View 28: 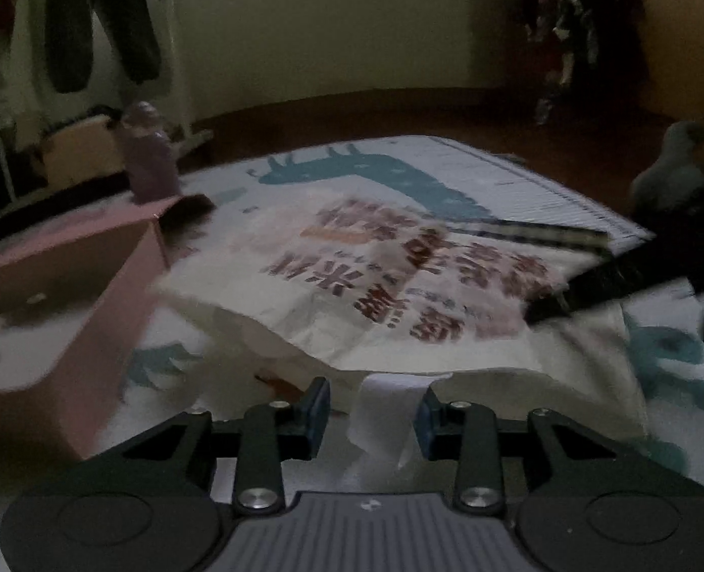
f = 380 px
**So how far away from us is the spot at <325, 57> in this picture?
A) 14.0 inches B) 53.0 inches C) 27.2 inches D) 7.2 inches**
B)

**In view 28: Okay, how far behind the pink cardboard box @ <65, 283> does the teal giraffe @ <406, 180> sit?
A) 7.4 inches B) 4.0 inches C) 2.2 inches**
A)

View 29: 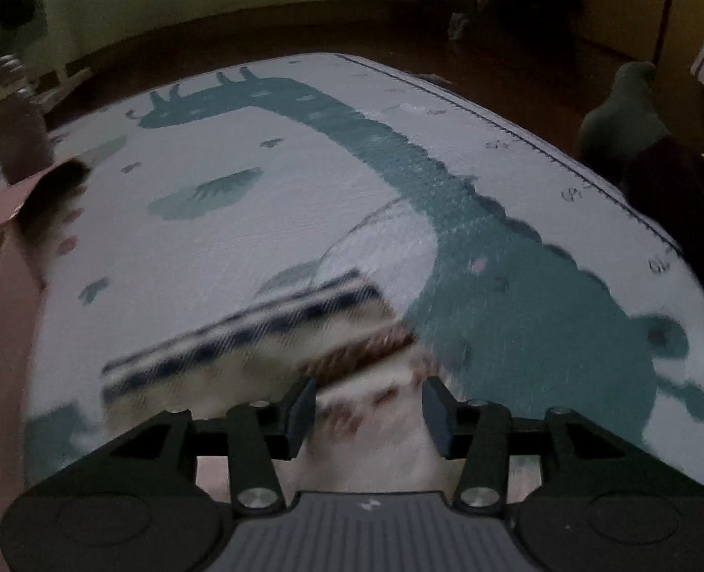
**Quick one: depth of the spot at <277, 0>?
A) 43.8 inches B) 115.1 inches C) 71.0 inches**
A)

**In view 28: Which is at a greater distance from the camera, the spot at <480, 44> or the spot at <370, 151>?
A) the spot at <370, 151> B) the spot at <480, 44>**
B)

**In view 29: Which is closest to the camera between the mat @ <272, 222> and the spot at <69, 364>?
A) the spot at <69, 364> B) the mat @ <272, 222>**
A)

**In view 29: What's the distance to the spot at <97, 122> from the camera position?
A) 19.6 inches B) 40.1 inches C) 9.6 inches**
A)

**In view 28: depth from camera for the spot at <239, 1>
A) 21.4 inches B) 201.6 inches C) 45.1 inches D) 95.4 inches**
C)

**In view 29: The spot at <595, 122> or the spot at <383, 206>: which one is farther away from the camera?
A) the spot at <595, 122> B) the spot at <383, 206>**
A)

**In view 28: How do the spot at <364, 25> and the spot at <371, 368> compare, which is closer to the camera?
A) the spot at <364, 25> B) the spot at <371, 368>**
B)

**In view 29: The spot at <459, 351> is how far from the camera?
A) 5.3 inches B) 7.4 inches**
B)

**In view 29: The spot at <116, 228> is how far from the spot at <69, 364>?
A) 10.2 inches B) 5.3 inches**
B)

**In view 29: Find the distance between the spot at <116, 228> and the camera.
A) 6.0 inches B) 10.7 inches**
B)

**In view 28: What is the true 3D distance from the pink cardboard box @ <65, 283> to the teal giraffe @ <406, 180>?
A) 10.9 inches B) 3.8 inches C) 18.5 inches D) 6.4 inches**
C)

